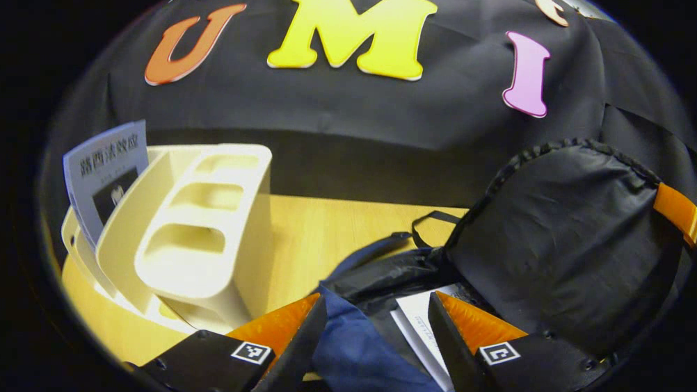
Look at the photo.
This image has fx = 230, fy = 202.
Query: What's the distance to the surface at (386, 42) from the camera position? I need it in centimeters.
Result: About 38.5 centimeters
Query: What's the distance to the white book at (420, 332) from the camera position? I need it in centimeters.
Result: About 20.0 centimeters
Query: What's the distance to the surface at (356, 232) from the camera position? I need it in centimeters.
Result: About 48.1 centimeters
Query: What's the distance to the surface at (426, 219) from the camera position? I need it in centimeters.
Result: About 55.9 centimeters
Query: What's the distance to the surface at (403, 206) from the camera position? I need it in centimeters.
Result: About 60.6 centimeters
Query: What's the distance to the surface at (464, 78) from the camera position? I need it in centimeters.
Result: About 41.3 centimeters
